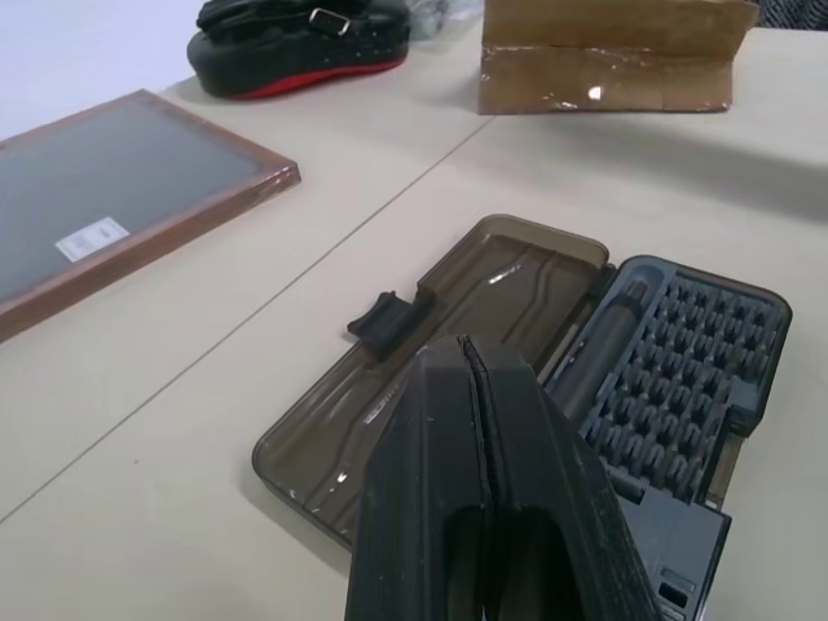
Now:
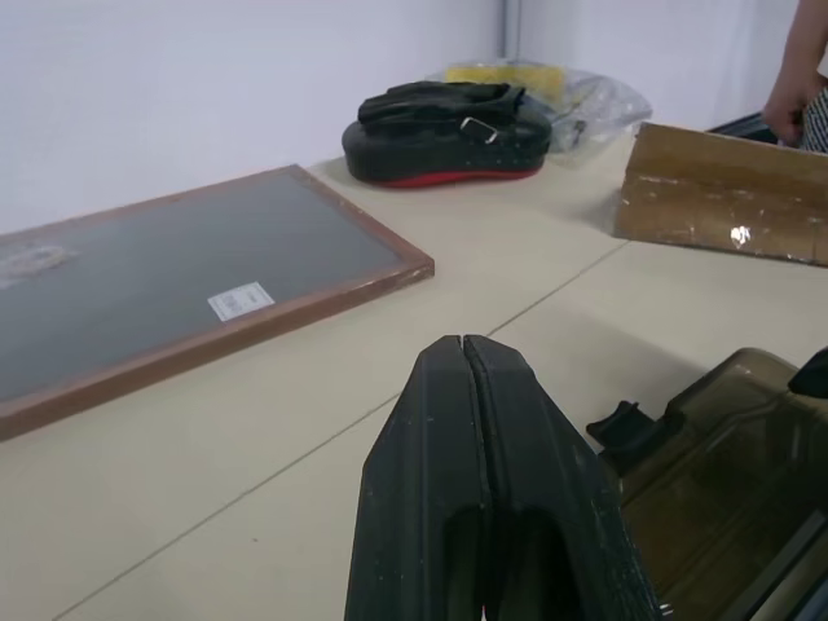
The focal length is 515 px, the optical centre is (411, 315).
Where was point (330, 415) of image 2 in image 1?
[201, 333]
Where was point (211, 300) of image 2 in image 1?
[59, 244]
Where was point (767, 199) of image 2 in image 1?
[617, 54]
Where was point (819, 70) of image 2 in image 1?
out of view
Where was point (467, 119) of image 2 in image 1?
[315, 11]
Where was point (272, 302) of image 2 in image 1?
[127, 233]
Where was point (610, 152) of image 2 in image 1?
[475, 30]
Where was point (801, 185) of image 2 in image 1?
[645, 34]
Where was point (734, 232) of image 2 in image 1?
[590, 92]
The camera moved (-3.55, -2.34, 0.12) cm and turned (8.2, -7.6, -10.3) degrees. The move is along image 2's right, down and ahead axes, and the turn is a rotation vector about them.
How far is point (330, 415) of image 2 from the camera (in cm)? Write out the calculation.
In image 1: (201, 333)
Lens distortion: small
Without the rotation = (201, 333) rotated by (-8.2, 7.6, 10.3) degrees = (269, 374)
Disparity in x = 269 - 330 = -61 px
Pixels from centre = 269 - 411 = -142 px
Depth = (focal length * move right - pixels from centre * move ahead) / disparity = (515 * (-3.55) - (-142) * 0.12) / (-61) = (-1828.25 - (-17.04)) / (-61) = -1811.21 / (-61) = 29.7 cm
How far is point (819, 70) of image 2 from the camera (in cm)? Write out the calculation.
In image 1: out of view, so can't triangulate
Depth by eye ≈ 70.0 cm
